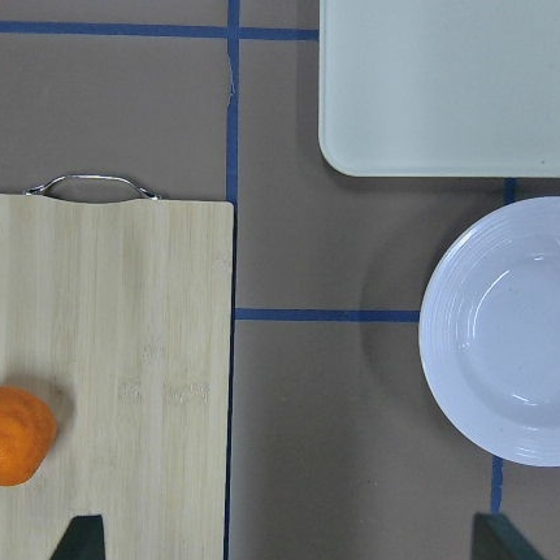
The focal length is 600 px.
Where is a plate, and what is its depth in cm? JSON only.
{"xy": [534, 337], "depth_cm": 52.3}
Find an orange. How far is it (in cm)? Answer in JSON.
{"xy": [5, 428], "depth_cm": 44.7}
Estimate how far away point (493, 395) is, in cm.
51.3
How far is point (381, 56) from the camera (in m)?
0.512
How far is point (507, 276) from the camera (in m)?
0.513
